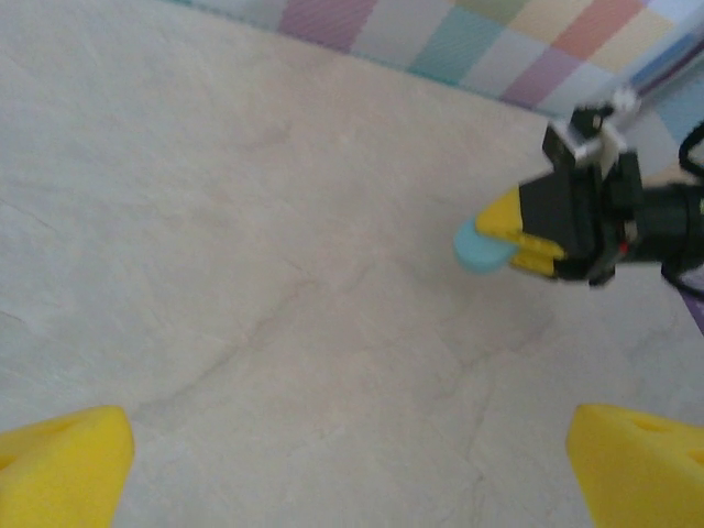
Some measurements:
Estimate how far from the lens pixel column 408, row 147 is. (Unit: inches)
roughly 17.4 inches
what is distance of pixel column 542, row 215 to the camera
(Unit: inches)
roughly 11.4 inches
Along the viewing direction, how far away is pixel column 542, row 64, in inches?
roughly 23.3 inches
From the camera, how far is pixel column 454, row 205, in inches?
roughly 17.2 inches
